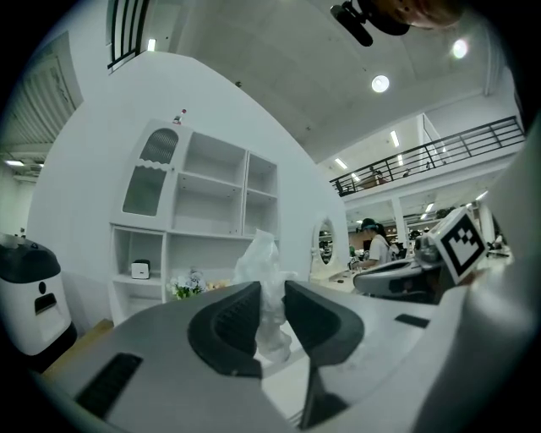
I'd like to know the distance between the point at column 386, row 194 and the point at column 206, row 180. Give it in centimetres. 430.5 centimetres
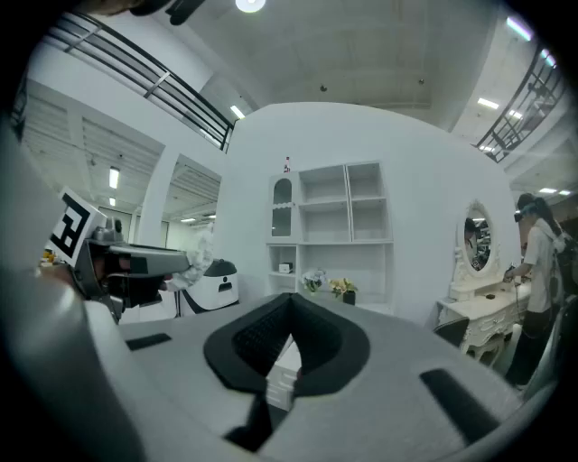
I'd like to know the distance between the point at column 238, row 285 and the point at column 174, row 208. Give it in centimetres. 498.8 centimetres
